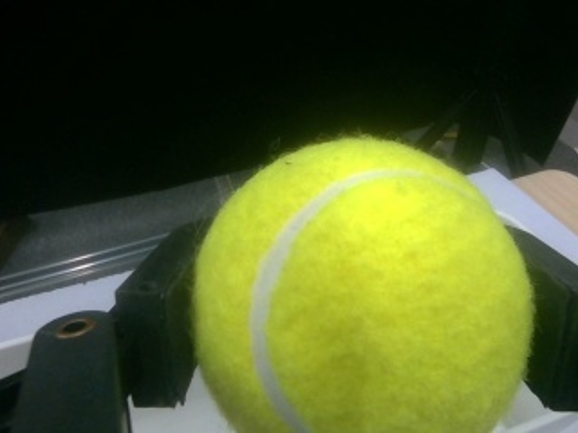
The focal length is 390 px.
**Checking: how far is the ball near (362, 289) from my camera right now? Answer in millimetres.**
About 59 millimetres.

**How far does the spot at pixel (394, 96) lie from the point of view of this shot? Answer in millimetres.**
About 1116 millimetres.

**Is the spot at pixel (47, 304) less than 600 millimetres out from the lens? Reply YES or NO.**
YES.

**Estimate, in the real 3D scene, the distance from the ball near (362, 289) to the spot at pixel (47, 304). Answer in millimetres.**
About 283 millimetres.

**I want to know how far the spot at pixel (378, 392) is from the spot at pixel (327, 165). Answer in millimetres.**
About 39 millimetres.

